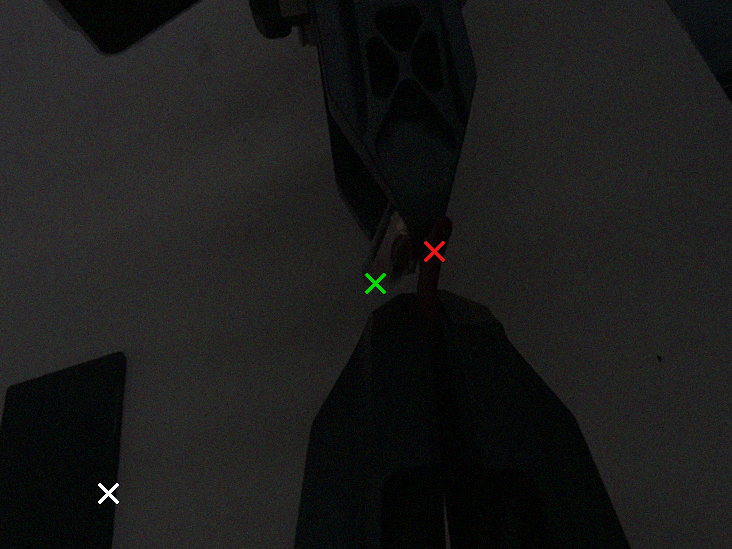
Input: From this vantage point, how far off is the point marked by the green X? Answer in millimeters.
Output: 110 mm
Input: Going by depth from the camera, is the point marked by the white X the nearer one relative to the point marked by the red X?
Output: no
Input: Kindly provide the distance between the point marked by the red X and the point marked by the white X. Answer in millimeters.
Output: 156 mm
